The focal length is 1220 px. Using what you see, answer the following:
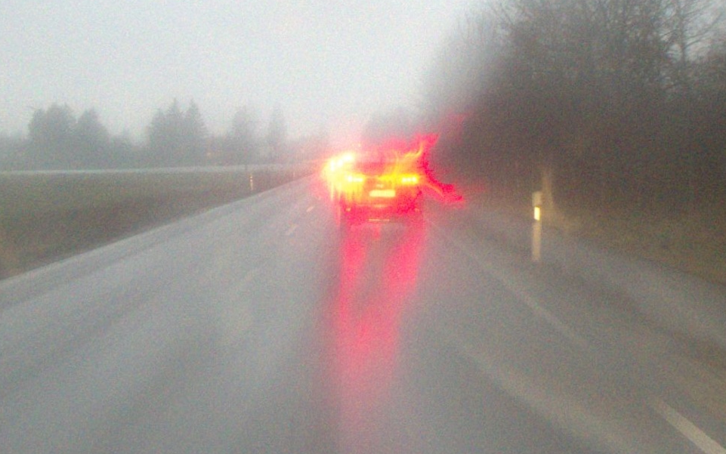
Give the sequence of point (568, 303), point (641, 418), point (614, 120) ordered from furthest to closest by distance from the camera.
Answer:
point (614, 120) → point (568, 303) → point (641, 418)

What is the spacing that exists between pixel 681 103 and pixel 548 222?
20306mm

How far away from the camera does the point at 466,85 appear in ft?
175

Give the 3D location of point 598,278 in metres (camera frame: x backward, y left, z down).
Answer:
(-16.23, -3.14, 0.65)

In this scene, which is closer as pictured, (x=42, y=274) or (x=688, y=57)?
(x=42, y=274)

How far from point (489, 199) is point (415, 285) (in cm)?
539

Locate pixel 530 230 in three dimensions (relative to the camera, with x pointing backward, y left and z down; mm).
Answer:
(-19205, -2638, 46)

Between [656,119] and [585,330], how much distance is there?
93.7ft

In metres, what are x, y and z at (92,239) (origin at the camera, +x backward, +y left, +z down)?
(-27.06, 5.97, 0.26)

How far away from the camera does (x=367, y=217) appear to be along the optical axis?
2449 centimetres

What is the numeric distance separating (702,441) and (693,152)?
28.7 meters

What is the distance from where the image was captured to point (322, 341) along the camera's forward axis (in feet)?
34.7

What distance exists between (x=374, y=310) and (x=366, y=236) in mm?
1411

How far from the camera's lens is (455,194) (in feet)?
80.8

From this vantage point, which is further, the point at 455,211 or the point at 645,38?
the point at 645,38

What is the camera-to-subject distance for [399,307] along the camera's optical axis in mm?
24502

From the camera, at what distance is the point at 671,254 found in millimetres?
22145

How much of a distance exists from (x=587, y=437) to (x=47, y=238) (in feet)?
68.6

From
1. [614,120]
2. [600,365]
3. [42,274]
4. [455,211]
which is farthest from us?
[614,120]

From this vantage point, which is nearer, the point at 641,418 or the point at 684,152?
the point at 641,418

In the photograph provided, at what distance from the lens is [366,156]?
966 inches

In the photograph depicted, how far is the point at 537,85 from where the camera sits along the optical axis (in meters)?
51.6

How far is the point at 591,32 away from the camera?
2062 inches
